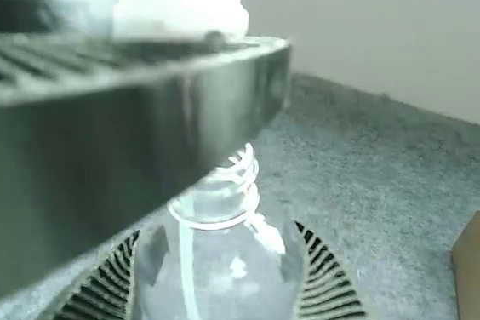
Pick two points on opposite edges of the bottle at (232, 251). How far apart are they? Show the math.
Physical size ≈ 4.3 cm
Edges: (136, 251), (301, 251)
Size in the image = 301 - 136 = 165 px
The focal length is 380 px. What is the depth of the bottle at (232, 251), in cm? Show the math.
Depth = focal length × physical size / size in the image = 380 × 4.3 / 165 = 9.9 cm
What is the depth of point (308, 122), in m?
0.359
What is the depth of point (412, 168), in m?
0.320
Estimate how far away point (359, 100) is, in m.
0.404
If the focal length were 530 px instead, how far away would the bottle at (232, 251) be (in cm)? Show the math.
Depth = focal length × physical size / size in the image = 530 × 4.3 / 165 = 13.8 cm
